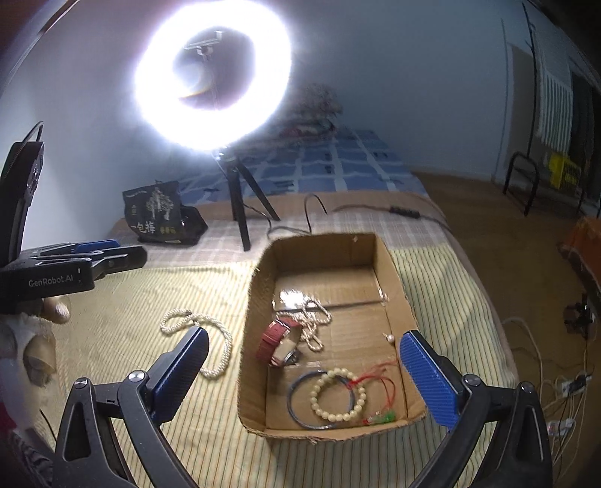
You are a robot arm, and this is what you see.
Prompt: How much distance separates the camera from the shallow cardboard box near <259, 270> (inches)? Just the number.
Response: 12.0

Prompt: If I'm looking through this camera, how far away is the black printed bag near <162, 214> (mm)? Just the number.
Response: 443

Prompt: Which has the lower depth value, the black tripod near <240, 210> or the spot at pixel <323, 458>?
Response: spot at pixel <323, 458>

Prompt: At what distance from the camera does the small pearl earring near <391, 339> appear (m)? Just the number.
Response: 0.260

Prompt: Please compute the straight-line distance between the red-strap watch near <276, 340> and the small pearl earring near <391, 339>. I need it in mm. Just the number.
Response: 142

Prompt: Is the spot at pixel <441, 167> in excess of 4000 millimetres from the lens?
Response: no

